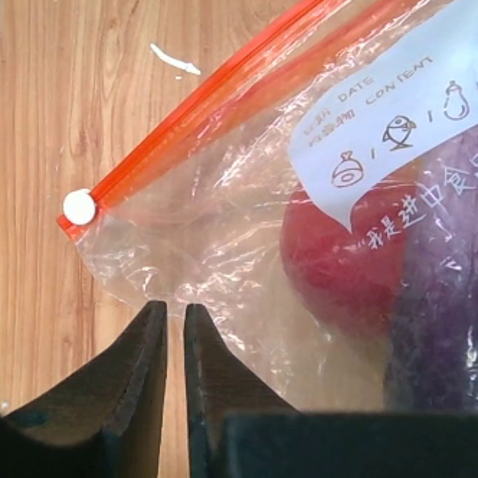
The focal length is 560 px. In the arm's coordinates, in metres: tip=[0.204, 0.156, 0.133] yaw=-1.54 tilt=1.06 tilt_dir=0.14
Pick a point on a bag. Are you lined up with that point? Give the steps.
Bag: at (406, 205)
Where the gripper would land, going straight down: (237, 332)
Error right in the image ~ 0.063 m
Error up in the image ~ 0.033 m
Image right, in the arm's axes = (cos(yaw), sin(yaw)) = (cos(-1.54), sin(-1.54)) = (0.031, -1.000)
Image up, in the arm's axes = (-sin(yaw), cos(yaw)) = (1.000, 0.031)
Move = error right * image right + error up * image up = 0.063 * (0.031, -1.000) + 0.033 * (1.000, 0.031) = (0.035, -0.062) m
Target = tip + move = (0.204, 0.156) + (0.035, -0.062) = (0.239, 0.094) m
Length of the move = sqrt(0.035**2 + (-0.062)**2) = 0.071 m
Lined up (within 0.02 m)? 0.071 >= 0.02, so no
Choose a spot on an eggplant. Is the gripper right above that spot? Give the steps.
Eggplant: at (470, 328)
Where the gripper would land, going straight down: (237, 332)
Error right in the image ~ 0.077 m
Error up in the image ~ -0.002 m
Image right, in the arm's axes = (cos(yaw), sin(yaw)) = (cos(-1.54), sin(-1.54)) = (0.031, -1.000)
Image up, in the arm's axes = (-sin(yaw), cos(yaw)) = (1.000, 0.031)
Move = error right * image right + error up * image up = 0.077 * (0.031, -1.000) + (-0.002) * (1.000, 0.031) = (0.000, -0.077) m
Target = tip + move = (0.204, 0.156) + (0.000, -0.077) = (0.204, 0.079) m
Length of the move = sqrt(0.000**2 + (-0.077)**2) = 0.077 m
Lined up (within 0.02 m)? 0.077 >= 0.02, so no
